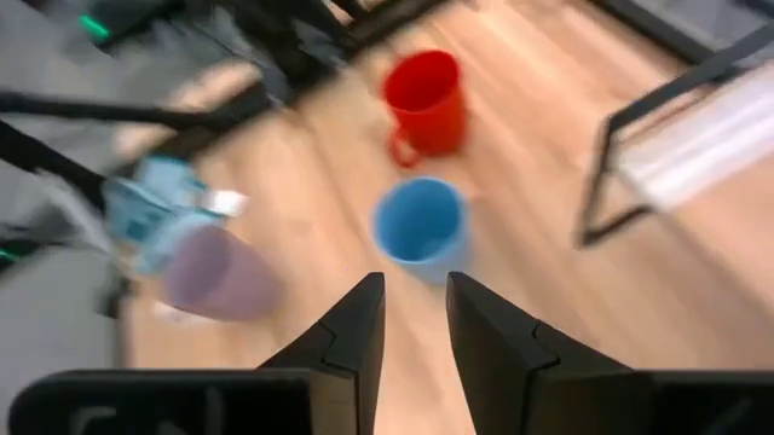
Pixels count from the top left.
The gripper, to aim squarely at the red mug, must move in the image up.
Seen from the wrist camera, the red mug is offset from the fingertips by 3 centimetres right.
